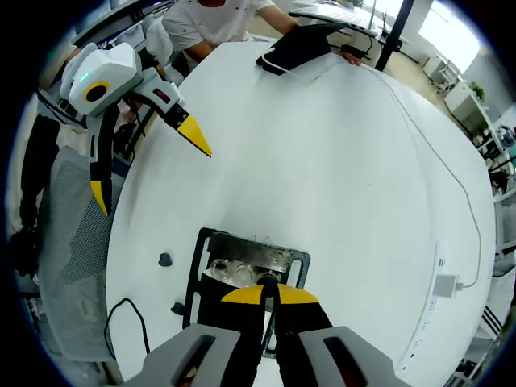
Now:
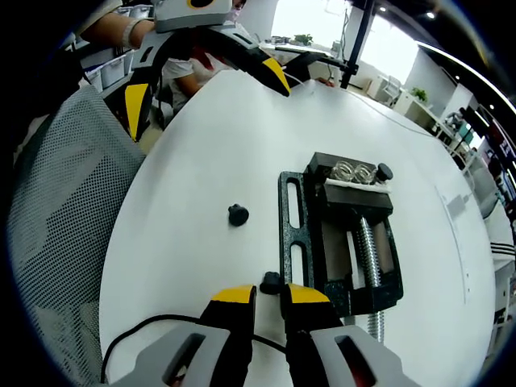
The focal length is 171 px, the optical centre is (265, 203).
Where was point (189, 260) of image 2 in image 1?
[143, 278]
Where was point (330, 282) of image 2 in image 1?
hidden
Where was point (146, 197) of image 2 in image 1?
[123, 227]
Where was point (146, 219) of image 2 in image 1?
[123, 244]
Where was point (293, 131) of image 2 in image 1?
[245, 163]
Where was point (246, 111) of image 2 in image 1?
[208, 126]
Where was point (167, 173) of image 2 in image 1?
[133, 208]
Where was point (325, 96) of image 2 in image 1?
[335, 84]
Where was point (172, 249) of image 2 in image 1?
[136, 269]
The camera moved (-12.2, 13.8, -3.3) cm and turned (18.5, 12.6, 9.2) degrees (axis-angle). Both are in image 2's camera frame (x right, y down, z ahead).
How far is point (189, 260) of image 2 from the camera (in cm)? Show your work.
In image 1: (143, 278)
Lens distortion: too large to triangulate
Depth by eye ≈ 13.1 cm
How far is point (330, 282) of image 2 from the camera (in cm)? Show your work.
In image 1: hidden, so can't triangulate
Depth by eye ≈ 11.1 cm
